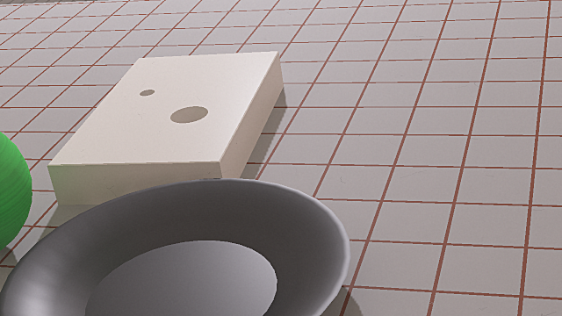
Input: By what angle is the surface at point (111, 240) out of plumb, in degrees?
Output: 64 deg
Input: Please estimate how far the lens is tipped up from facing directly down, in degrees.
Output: 62 deg
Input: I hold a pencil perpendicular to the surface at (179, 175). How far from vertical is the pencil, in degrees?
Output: 90 deg
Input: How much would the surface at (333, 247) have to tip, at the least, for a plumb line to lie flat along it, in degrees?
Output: 66 deg
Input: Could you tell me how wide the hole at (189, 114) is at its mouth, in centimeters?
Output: 2.0 cm
